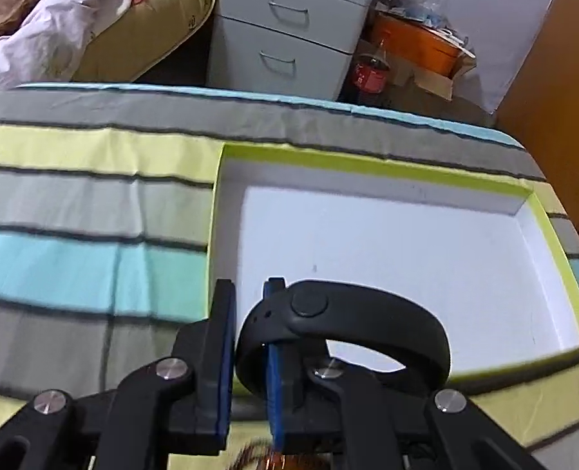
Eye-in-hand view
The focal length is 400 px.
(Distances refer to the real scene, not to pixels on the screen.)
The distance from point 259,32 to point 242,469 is 988 mm.
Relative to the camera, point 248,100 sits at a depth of 329 mm.
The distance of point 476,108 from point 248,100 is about 1349 mm.
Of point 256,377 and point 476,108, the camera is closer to point 256,377.
